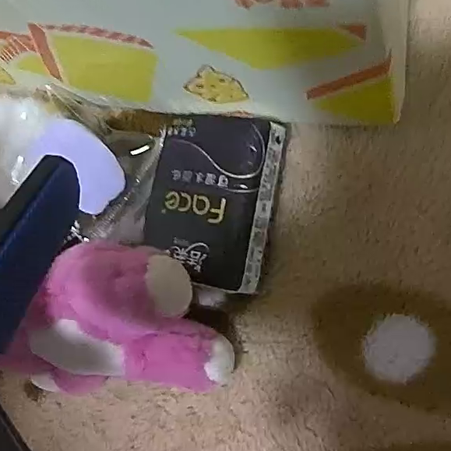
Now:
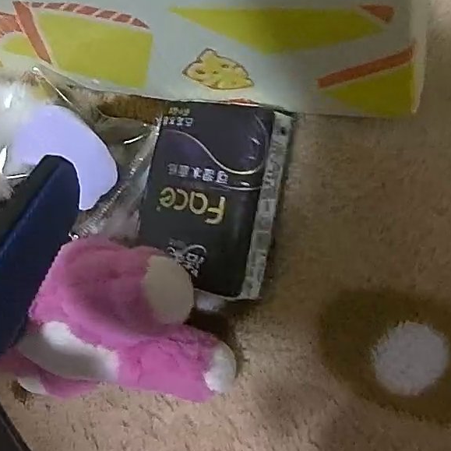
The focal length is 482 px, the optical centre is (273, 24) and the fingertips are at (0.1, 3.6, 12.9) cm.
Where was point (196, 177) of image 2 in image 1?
[199, 182]
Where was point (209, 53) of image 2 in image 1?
[207, 69]
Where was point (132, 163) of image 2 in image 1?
[139, 172]
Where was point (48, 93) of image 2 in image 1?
[59, 108]
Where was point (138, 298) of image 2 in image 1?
[141, 295]
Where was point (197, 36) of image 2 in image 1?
[197, 55]
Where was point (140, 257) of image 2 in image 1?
[143, 256]
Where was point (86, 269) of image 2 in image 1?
[92, 269]
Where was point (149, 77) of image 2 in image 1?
[153, 92]
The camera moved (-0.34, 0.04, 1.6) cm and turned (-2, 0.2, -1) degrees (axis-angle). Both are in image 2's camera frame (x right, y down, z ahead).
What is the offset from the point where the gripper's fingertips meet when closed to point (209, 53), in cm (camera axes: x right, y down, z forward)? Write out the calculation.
Match in image 1: (207, 69)
Lens distortion: small
Corrected for the turn = (207, 69) rotated by (2, -0.2, 1) degrees = (205, 51)
Disparity in x = 205 − 209 = -4 px, too small to triangulate
Depth by eye ≈ 14.2 cm
Right of the camera = (x − centre x) × depth / focal length = (209 − 273) × 14.2 / 482 = -1.9 cm
Down from the camera = (y − centre y) × depth / focal length = (53 − 24) × 14.2 / 482 = 0.9 cm
Offset = (right, down, depth) − fingertips = (-1.9, 0.9, 14.2) − (0.1, 3.6, 12.9) = (-2.0, -2.7, 1.3) cm
Between the fingers? no
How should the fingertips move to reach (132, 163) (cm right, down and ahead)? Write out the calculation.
Match in image 1: (139, 172)
Lens distortion: significant, but it mostly cancels in the depth
Corrected for the turn = (139, 172) rotated by (2, -0.2, 1) degrees = (136, 152)
Disparity in y = 152 − 163 = -11 px
Pixels from centre = 152 − 24 = 128 px
Depth = (focal length × move down − pixels from centre × move ahead) / disparity = (482 × 0.04 − 128 × 1.6) / (-11) = (19.28 − 204.8) / (-11) = -185.52 / (-11) = 16.9 cm
Right of the camera ≈ -5.3 cm
Down from the camera ≈ 5.2 cm
Offset = (right, down, depth) − fingertips = (-5.3, 5.2, 16.9) − (0.1, 3.6, 12.9) = (-5.4, 1.6, 4.0) cm
Between the fingers? no
